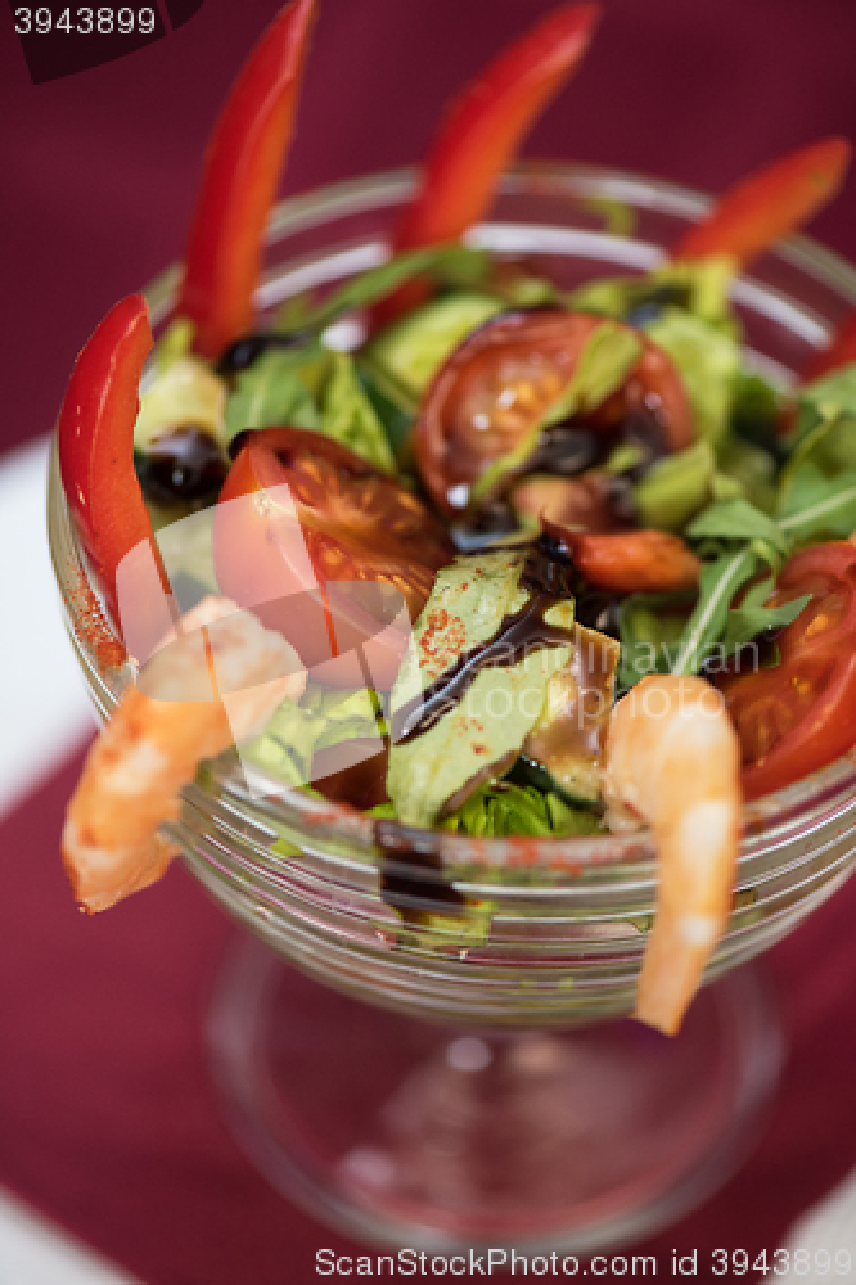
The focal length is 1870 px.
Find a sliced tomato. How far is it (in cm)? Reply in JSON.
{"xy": [523, 394], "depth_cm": 27.9}
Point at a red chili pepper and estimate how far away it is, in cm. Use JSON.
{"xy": [109, 451], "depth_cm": 23.3}
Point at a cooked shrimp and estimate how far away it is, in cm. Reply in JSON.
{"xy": [682, 821], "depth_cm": 21.0}
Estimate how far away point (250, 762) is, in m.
0.223
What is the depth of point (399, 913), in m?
0.229
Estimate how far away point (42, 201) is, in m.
0.406
